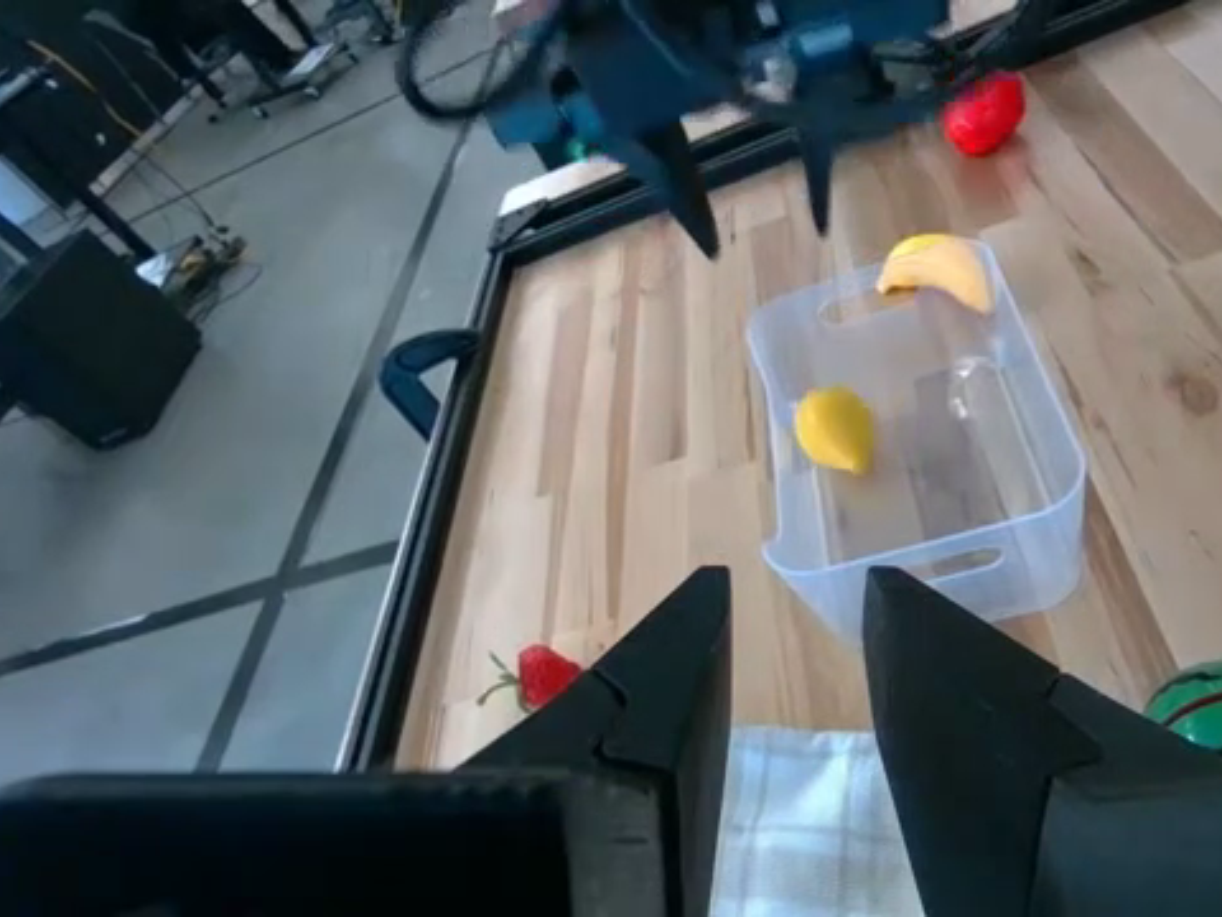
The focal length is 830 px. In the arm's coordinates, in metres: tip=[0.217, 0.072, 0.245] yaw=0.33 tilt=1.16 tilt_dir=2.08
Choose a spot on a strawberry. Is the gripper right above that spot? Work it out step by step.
Strawberry: at (540, 676)
Going straight down, the gripper lands: below the picture
Gap right in the picture ≈ -0.231 m
Gap up in the picture ≈ 0.174 m
Picture right, in the arm's axes = (cos(yaw), sin(yaw)) = (cos(0.33), sin(0.33)) = (0.946, 0.324)
Picture up, in the arm's axes = (-sin(yaw), cos(yaw)) = (-0.324, 0.946)
Move = gap right × picture right + gap up × picture up = -0.231 × (0.946, 0.324) + 0.174 × (-0.324, 0.946) = (-0.275, 0.090) m
New position = tip + move = (0.217, 0.072) + (-0.275, 0.090) = (-0.058, 0.162) m
Length of the move = √((-0.275)² + 0.090²) = 0.289 m
Lined up (within 0.02 m)? 0.289 ≥ 0.02, so no
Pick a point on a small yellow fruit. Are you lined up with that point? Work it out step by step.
Small yellow fruit: at (836, 416)
Going straight down, the gripper lands: below the picture
Gap right in the picture ≈ -0.044 m
Gap up in the picture ≈ 0.289 m
Picture right, in the arm's axes = (cos(yaw), sin(yaw)) = (cos(0.33), sin(0.33)) = (0.946, 0.324)
Picture up, in the arm's axes = (-sin(yaw), cos(yaw)) = (-0.324, 0.946)
Move = gap right × picture right + gap up × picture up = -0.044 × (0.946, 0.324) + 0.289 × (-0.324, 0.946) = (-0.135, 0.259) m
New position = tip + move = (0.217, 0.072) + (-0.135, 0.259) = (0.082, 0.331) m
Length of the move = √((-0.135)² + 0.259²) = 0.292 m
Lined up (within 0.02 m)? 0.292 ≥ 0.02, so no
